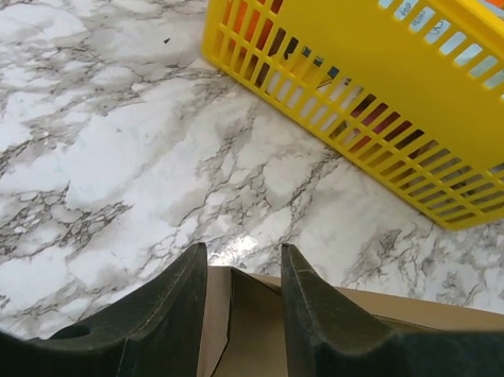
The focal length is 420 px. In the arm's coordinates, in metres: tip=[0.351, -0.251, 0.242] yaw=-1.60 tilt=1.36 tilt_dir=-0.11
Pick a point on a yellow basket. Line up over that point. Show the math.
Yellow basket: at (353, 37)
Where the gripper would land: (151, 342)
Error right in the image ≈ 0.125 m
Error up in the image ≈ 0.241 m
Image right, in the arm's axes = (cos(yaw), sin(yaw)) = (cos(-1.60), sin(-1.60)) = (-0.029, -1.000)
Image up, in the arm's axes = (-sin(yaw), cos(yaw)) = (1.000, -0.029)
Move = error right × image right + error up × image up = 0.125 × (-0.029, -1.000) + 0.241 × (1.000, -0.029) = (0.237, -0.132) m
Target = tip + move = (0.351, -0.251) + (0.237, -0.132) = (0.588, -0.383) m
Length of the move = √(0.237² + (-0.132)²) = 0.271 m
Lined up before the move (within 0.02 m)? 0.271 ≥ 0.02, so no
